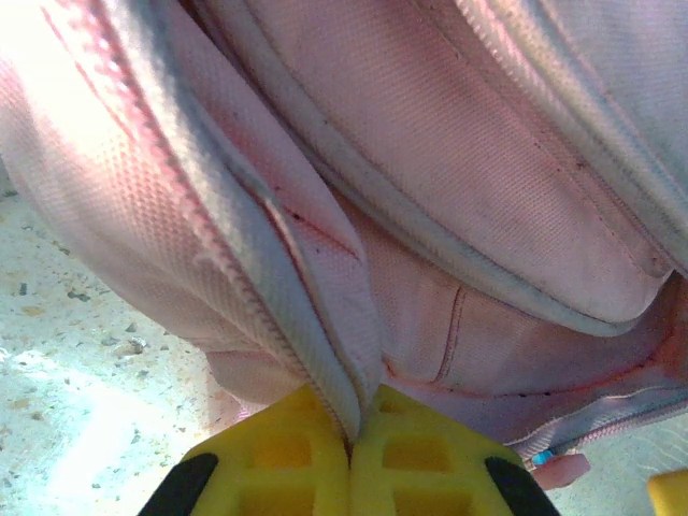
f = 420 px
**For the log: distance between point [434, 292] and point [418, 447]? I need it in metres. No need to be exact.**
0.04 metres

**For the log: distance between point [462, 134] and point [231, 400]? I need it in metres. No need to be exact.**
0.11 metres

**For the log: distance between point [232, 307] and point [238, 85]? I need it in metres. No need to be exact.**
0.03 metres

**Find the distance between point [238, 85] and the camera. I need it in metres. No need to be exact.**
0.06 metres

**Range to point [418, 447]? I need it in metres. No need to be exact.**
0.07 metres

**I want the depth gap: how far behind point [434, 292] is point [231, 400]? I need it in metres. No need to be exact.**
0.04 metres

**Determine whether point [462, 134] is positioned at a distance of less than 0.1 metres from the camera. Reply YES or NO.**
YES

